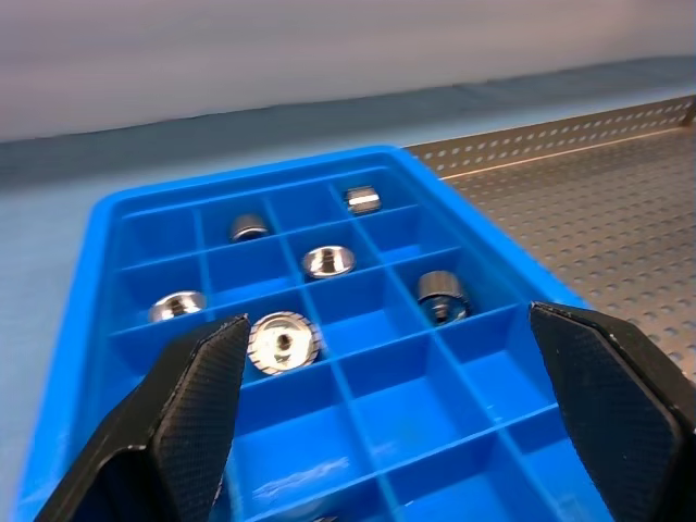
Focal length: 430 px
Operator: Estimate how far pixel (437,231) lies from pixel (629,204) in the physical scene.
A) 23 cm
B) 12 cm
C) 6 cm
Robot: A)
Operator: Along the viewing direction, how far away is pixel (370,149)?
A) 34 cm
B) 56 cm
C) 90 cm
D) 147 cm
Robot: A)
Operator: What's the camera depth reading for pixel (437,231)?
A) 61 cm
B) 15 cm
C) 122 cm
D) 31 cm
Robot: D)
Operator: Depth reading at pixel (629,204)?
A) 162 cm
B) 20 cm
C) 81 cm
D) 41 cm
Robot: D)
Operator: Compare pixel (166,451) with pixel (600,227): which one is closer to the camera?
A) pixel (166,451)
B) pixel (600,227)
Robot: A)
